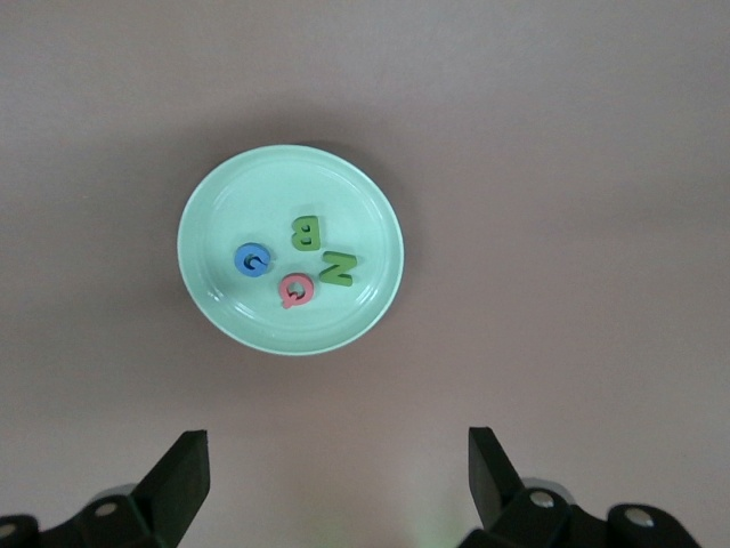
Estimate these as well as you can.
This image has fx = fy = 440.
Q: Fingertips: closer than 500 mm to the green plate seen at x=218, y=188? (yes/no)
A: Yes
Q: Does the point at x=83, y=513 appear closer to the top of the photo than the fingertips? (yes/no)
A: No
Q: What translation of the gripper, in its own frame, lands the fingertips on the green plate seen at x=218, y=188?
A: Left 115 mm, up 109 mm and forward 229 mm
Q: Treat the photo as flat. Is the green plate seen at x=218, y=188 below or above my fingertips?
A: Above
